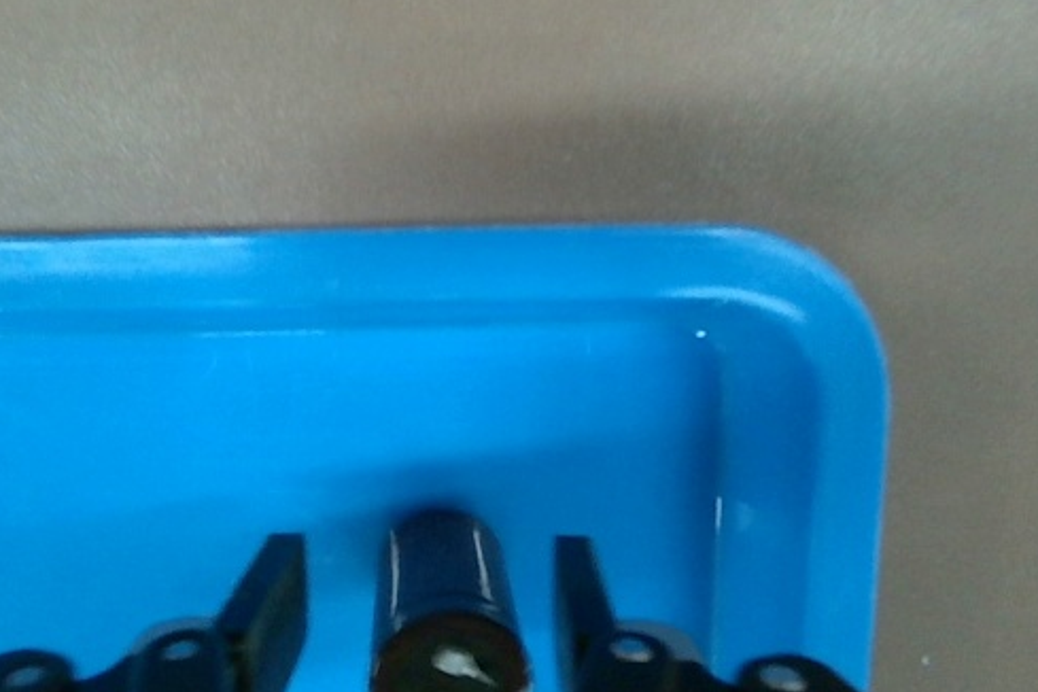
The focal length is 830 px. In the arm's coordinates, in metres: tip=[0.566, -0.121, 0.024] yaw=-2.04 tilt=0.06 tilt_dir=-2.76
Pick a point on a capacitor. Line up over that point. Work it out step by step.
Capacitor: pixel (446, 635)
Where the gripper would land: (426, 608)
Gap right in the picture ≈ 0.004 m
Gap up in the picture ≈ 0.004 m
Picture right, in the arm's axes = (cos(yaw), sin(yaw)) = (cos(-2.04), sin(-2.04)) = (-0.452, -0.892)
Picture up, in the arm's axes = (-sin(yaw), cos(yaw)) = (0.892, -0.452)
Move = gap right · picture right + gap up · picture up = 0.004 · (-0.452, -0.892) + 0.004 · (0.892, -0.452) = (0.002, -0.005) m
Target = tip + move = (0.566, -0.121) + (0.002, -0.005) = (0.568, -0.126) m
Length of the move = √(0.002² + (-0.005)²) = 0.005 m
Lined up before moving (within 0.02 m)? 0.005 < 0.02, so yes
